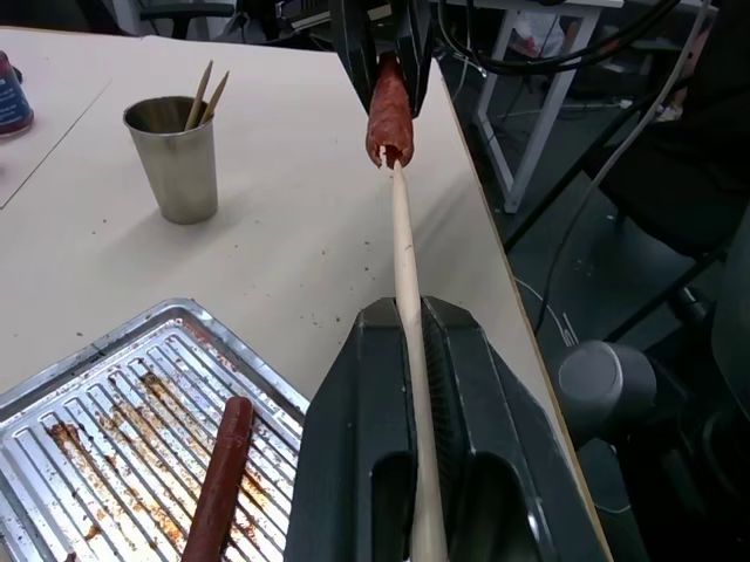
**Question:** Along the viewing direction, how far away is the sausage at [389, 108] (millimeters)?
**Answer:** 166 millimeters.

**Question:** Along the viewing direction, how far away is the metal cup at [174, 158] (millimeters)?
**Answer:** 338 millimeters.

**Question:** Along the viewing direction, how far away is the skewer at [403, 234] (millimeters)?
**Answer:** 114 millimeters.

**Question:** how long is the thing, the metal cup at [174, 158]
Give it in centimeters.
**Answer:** 9.8 centimeters.

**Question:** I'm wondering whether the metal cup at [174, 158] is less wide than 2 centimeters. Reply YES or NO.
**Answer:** NO.

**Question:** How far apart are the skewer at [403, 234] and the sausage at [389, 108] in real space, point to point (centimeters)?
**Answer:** 7.3 centimeters.

